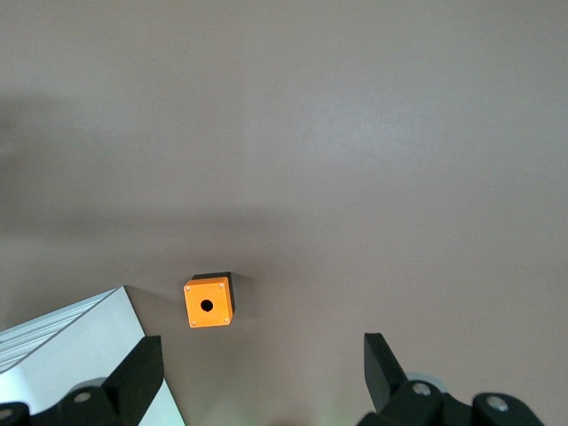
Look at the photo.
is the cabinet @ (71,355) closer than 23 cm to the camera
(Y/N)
N

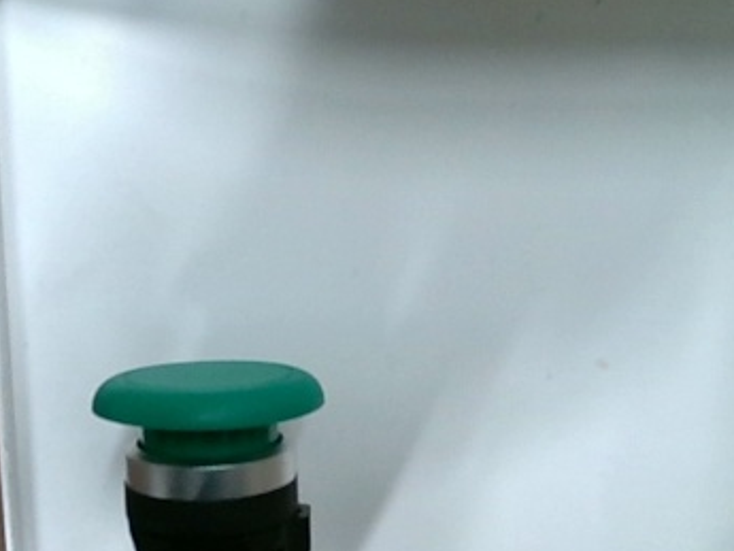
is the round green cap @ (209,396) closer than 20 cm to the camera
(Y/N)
Y

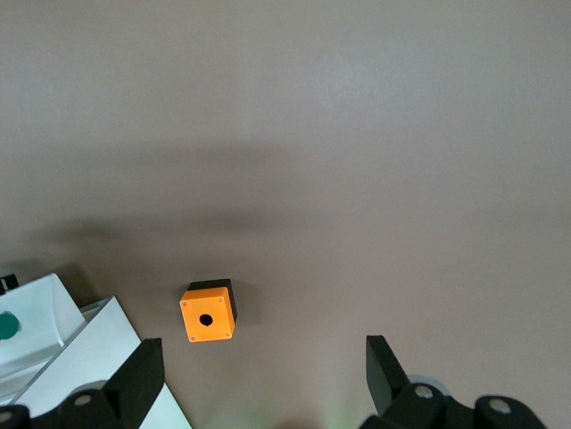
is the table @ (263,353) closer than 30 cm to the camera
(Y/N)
N

